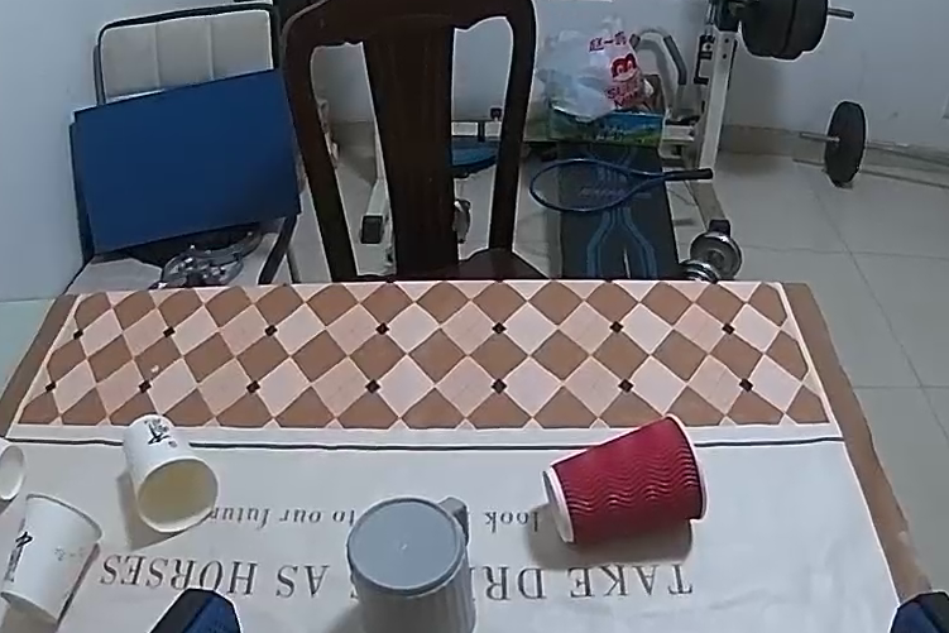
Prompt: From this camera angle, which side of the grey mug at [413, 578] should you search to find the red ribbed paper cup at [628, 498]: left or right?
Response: right

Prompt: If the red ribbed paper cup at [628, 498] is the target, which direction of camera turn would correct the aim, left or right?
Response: right

